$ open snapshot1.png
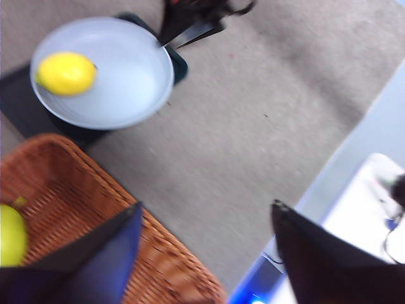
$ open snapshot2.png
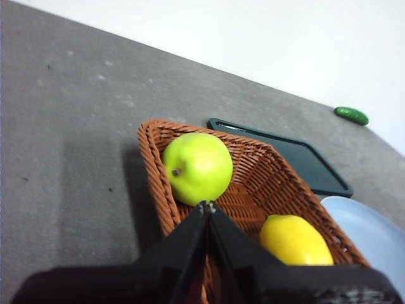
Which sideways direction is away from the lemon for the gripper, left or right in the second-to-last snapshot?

right

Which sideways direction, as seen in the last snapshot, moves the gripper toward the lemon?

right

